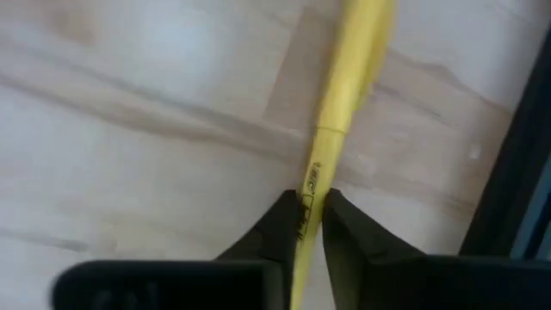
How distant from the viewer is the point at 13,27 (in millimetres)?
75

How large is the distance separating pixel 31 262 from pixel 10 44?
0.064 m

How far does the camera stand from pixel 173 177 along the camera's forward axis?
89 mm

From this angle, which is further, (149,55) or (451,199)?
(451,199)

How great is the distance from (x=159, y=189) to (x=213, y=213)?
0.019m

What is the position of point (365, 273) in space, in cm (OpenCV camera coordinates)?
(1.9, 2.6, 6.1)

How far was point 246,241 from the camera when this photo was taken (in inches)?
2.59

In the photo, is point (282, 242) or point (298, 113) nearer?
point (282, 242)

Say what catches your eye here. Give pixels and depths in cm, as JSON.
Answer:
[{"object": "yellow marker", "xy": [343, 103], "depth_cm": 8.5}]

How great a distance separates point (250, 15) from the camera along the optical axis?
8.5cm

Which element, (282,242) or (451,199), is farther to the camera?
(451,199)

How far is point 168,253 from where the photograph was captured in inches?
3.63

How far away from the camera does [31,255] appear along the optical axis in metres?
0.085

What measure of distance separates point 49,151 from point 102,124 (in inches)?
0.66

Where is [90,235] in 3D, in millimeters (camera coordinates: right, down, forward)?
(-58, 25, 87)

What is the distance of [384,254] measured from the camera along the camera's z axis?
2.37 inches

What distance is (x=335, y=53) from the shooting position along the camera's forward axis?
0.086m

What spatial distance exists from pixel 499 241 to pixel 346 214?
0.072m
